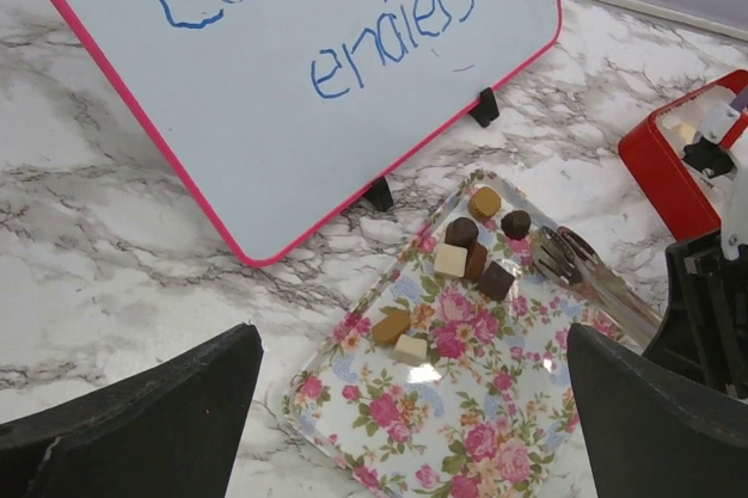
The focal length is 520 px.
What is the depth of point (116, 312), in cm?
38.9
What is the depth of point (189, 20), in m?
0.308
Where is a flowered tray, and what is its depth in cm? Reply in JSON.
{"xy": [445, 431], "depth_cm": 42.9}
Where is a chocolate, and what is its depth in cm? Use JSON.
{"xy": [515, 225], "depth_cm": 49.1}
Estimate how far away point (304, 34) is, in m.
0.361
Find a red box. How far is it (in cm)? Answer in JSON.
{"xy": [649, 155], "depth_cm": 54.5}
